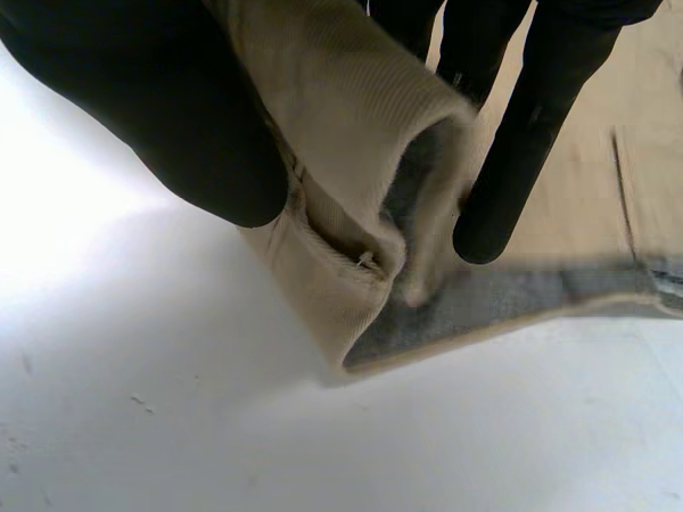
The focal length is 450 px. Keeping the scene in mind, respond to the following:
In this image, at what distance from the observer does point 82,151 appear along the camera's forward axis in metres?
0.175

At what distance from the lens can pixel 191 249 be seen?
6.80 inches

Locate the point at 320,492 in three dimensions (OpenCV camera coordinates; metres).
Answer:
(-0.007, 0.084, 0.159)

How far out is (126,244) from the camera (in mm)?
169

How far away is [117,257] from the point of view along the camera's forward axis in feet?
0.548

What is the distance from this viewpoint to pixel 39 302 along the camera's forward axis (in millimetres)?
158

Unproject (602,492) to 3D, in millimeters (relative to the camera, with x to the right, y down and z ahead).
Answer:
(107, 97, 184)

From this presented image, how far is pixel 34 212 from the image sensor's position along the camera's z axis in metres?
0.166

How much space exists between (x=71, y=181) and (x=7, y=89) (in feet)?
0.158

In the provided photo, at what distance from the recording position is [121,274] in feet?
0.543

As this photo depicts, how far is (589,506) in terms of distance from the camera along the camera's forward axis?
18.2 centimetres

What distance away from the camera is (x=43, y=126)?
17.5 cm

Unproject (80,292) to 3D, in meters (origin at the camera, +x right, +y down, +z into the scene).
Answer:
(-0.095, 0.013, 0.161)
